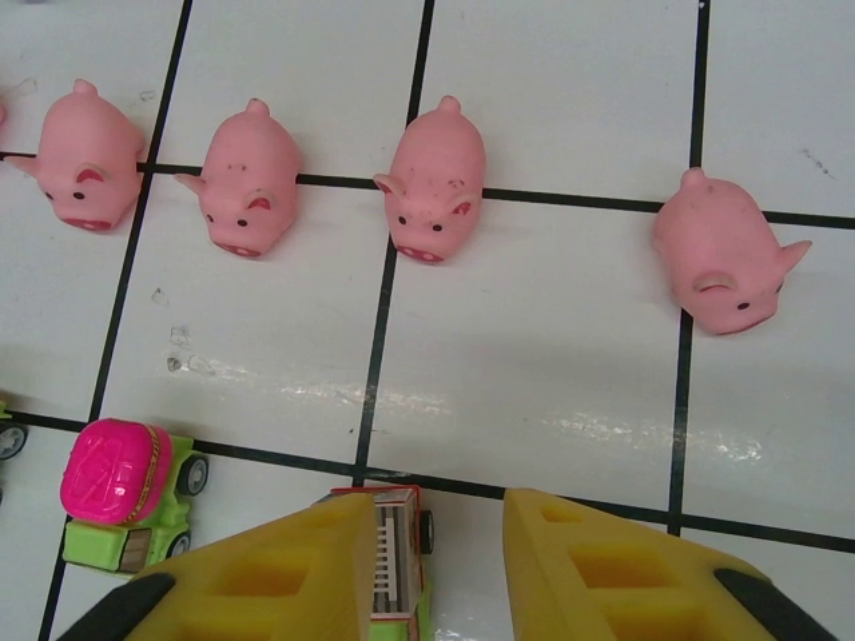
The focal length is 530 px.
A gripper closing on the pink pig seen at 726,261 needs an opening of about 4.2 cm.
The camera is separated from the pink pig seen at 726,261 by 14.8 cm.
